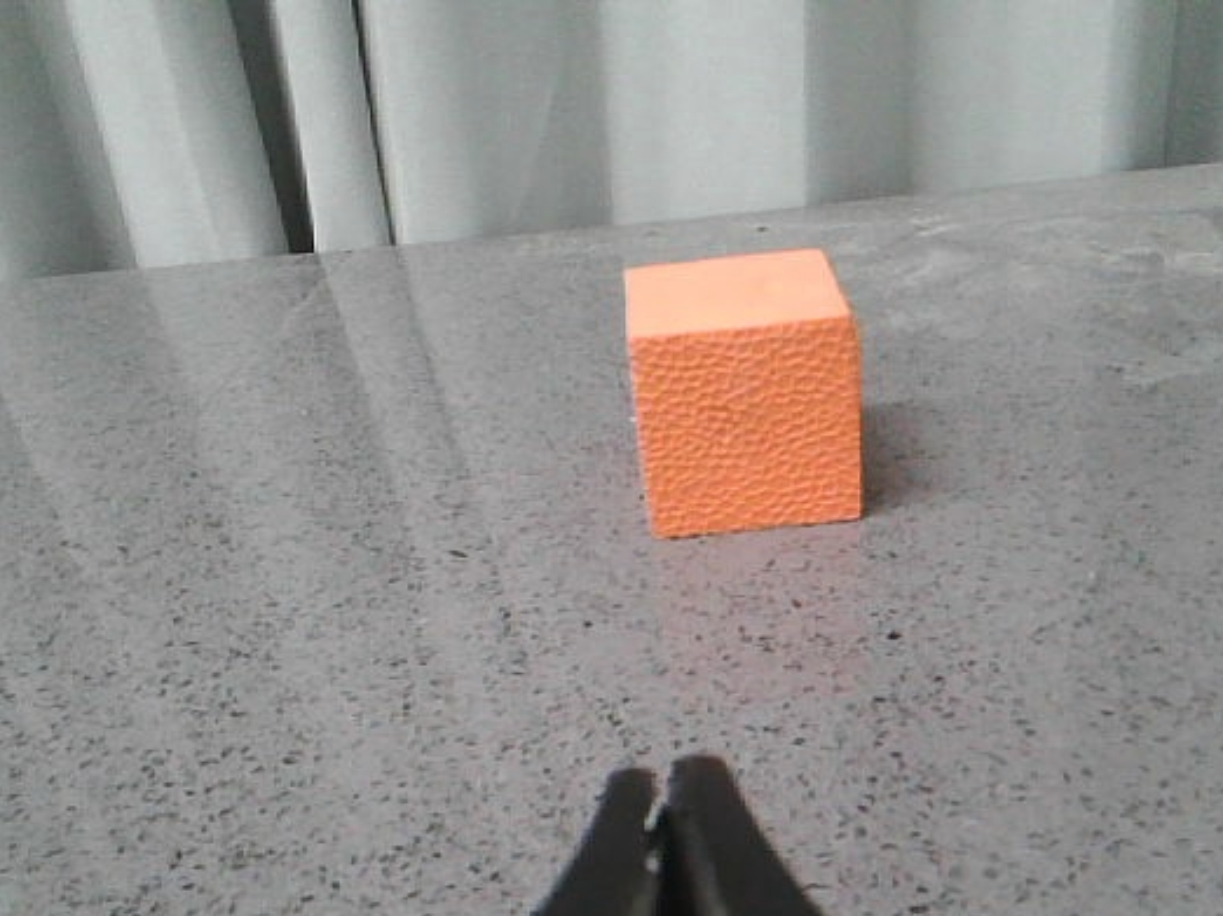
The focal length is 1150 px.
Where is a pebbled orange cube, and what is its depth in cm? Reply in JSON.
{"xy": [743, 390], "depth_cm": 29.9}
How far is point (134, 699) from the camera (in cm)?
27.8
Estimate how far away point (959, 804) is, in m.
0.219
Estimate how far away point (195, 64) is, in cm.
59.9
